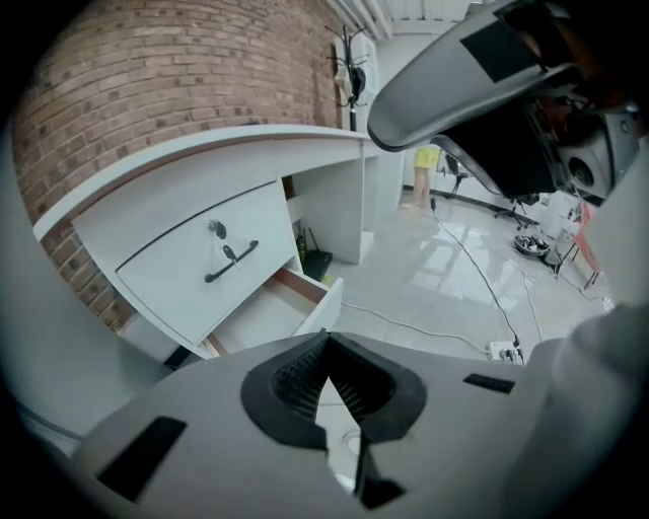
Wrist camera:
**Would you say point x=387, y=224 or the key at x=217, y=230 is farther from the camera?**
point x=387, y=224

**At what distance from the camera does point x=196, y=198 appear? (in centimeters) Just the number.**
16.2

**Which is nearer to us in this shot, point x=231, y=238 or point x=424, y=217?**
point x=231, y=238

**How do point x=201, y=317 and point x=463, y=258 compare, which is closer to the camera?**
point x=201, y=317

**Give me the range from the camera to point x=250, y=203. (in centimeters) Just the number.**
24.2

**What's the distance between point x=196, y=198 and the key at x=217, y=230? (in centimeters) Just the number.**
5.4

**How long would a straight line from point x=387, y=224 to point x=250, y=203 be? (in centimeters) Just the number.**
145.5

